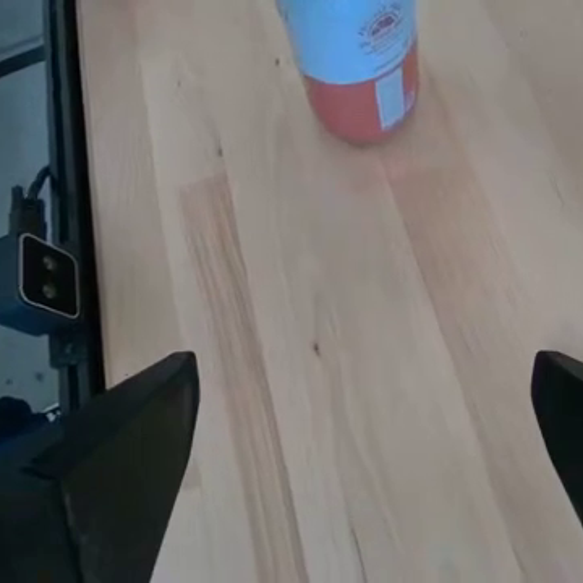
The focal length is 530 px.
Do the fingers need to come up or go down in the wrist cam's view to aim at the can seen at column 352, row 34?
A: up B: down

A

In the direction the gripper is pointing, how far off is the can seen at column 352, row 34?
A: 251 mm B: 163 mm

B

